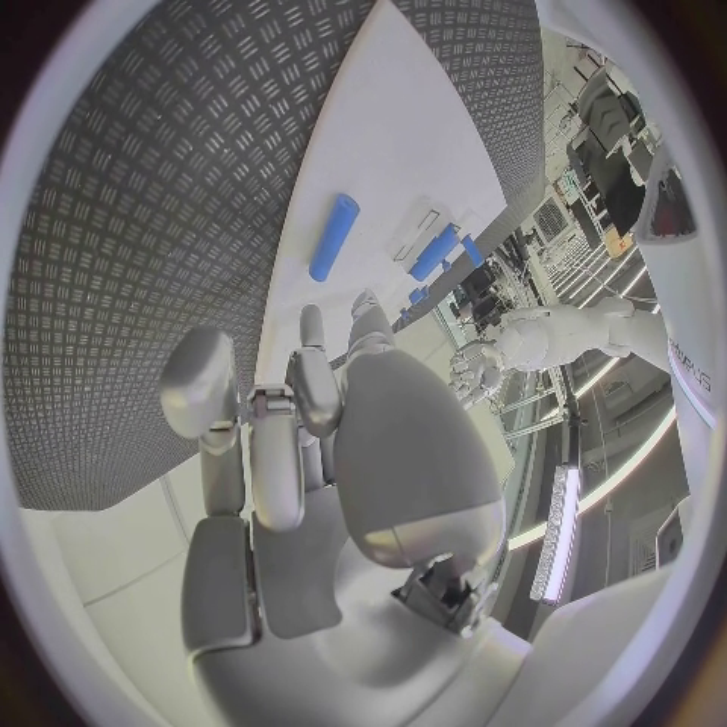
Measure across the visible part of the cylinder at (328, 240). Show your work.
Physical span: about 5.1 cm
Edges: (312, 275), (350, 196)
Span in the image = sqrt((350 - 312)^2 + (275 - 196)^2) = 88 px
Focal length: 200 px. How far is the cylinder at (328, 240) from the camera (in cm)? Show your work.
Depth = focal length * physical span / span in the image = 200 * 5.1 / 88 = 11.6 cm
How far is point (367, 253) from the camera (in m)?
0.176
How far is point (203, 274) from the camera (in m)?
0.094
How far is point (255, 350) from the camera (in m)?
0.198
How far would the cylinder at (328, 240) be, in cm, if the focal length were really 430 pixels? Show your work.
Depth = focal length * physical span / span in the image = 430 * 5.1 / 88 = 24.9 cm
